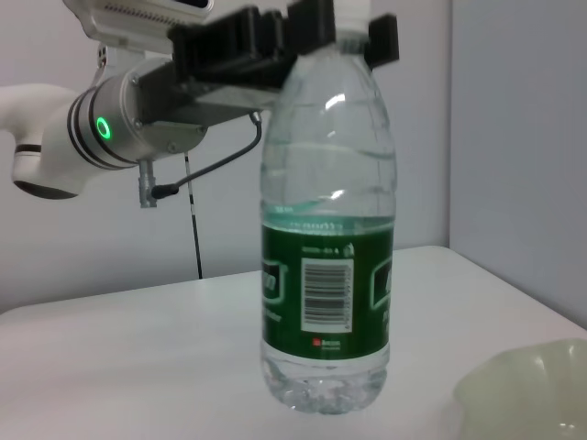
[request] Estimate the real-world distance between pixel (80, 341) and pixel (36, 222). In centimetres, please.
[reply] 17.9
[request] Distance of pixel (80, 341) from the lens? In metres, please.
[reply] 0.585
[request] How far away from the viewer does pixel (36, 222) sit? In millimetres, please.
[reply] 677
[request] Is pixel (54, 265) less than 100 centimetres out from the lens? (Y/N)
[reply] Y.
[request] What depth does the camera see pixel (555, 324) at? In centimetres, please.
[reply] 57.1
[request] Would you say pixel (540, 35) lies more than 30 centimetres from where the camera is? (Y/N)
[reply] Y.
